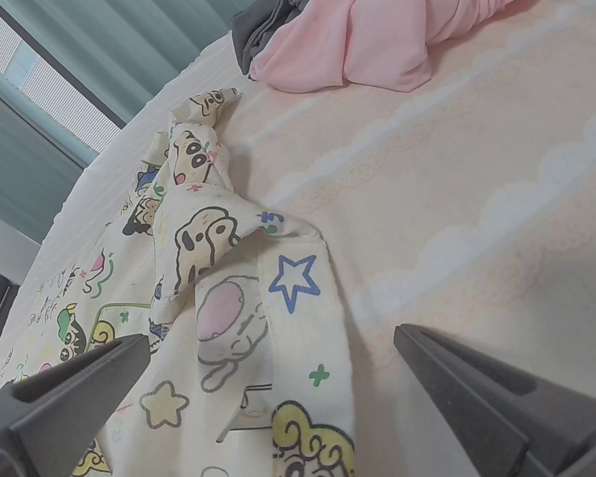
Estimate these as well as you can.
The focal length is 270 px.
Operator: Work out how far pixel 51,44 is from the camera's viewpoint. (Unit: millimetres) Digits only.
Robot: 845
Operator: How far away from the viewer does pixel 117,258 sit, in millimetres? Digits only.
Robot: 197
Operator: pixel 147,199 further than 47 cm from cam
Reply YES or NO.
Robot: NO
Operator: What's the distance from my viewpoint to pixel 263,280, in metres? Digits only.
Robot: 0.126
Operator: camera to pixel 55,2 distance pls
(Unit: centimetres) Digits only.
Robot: 69.5
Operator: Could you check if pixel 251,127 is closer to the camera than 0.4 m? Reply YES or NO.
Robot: YES
